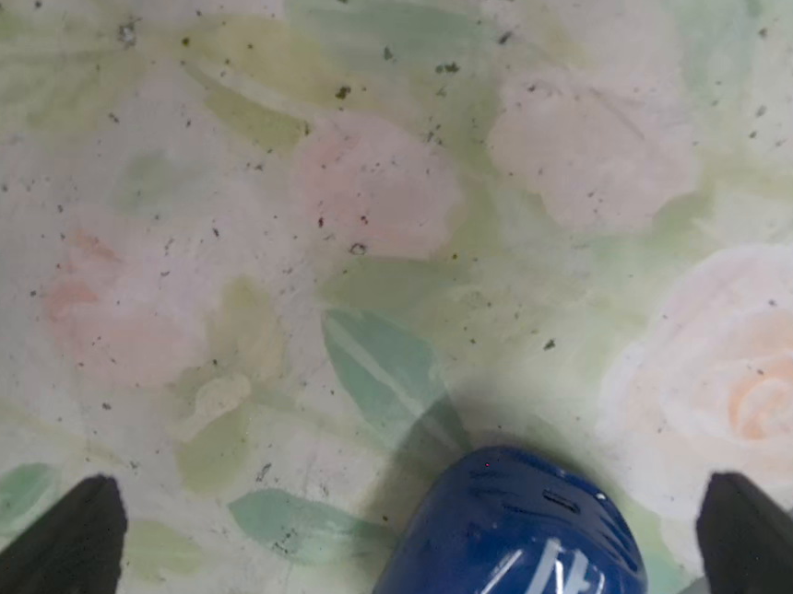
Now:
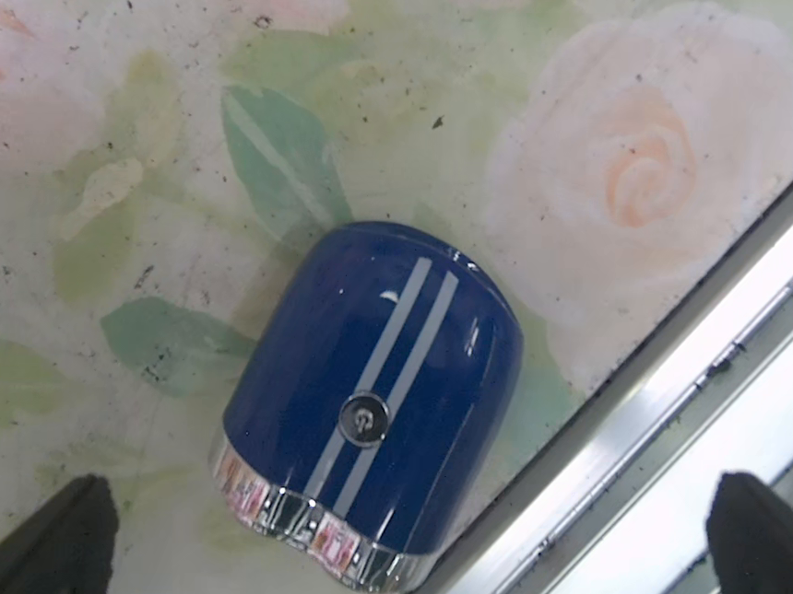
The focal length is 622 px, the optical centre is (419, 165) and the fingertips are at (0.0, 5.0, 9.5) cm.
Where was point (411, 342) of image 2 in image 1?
out of view
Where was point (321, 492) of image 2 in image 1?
out of view
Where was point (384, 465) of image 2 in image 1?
out of view
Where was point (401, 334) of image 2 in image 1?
out of view
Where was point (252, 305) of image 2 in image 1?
[369, 499]
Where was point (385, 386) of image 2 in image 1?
out of view
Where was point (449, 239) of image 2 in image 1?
[561, 448]
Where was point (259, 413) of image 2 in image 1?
out of view
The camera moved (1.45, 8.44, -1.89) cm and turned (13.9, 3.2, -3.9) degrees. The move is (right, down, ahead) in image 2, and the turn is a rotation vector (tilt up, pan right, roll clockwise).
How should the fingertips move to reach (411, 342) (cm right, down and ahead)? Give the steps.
In image 1: out of view, so can't triangulate
Depth by eye ~ 12.0 cm
Right of the camera ~ -0.2 cm
Down from the camera ~ 3.2 cm
Offset = (right, down, depth) - fingertips = (-0.2, 3.2, 12.0) - (0.0, 5.0, 9.5) = (-0.2, -1.8, 2.5) cm
Would closing now pinch that exact spot? no
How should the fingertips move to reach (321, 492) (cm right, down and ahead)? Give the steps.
In image 1: out of view, so can't triangulate
Depth by eye ~ 12.2 cm
Right of the camera ~ -1.9 cm
Down from the camera ~ 6.0 cm
Offset = (right, down, depth) - fingertips = (-1.9, 6.0, 12.2) - (0.0, 5.0, 9.5) = (-1.9, 1.0, 2.7) cm
Would closing now pinch that exact spot? no
